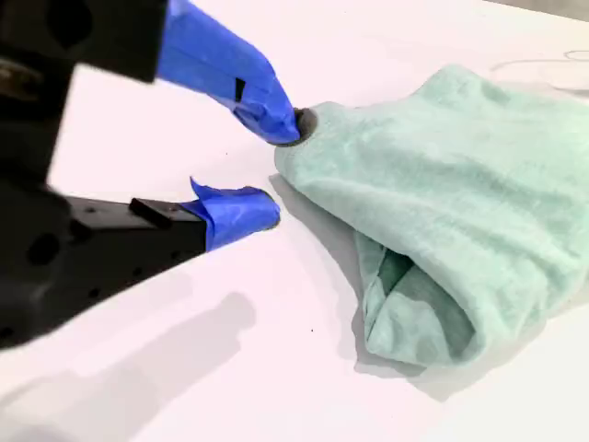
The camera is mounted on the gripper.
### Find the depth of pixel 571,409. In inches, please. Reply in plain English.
Around 4.6 inches.

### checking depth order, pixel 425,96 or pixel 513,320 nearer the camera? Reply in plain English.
Pixel 513,320 sits closer.

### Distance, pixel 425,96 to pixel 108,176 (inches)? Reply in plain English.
Looks like 6.2 inches.

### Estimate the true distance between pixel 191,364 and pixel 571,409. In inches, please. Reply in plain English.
The distance is about 4.4 inches.

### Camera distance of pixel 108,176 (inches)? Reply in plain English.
Close to 7.8 inches.

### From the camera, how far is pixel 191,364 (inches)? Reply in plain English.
4.9 inches from the camera.

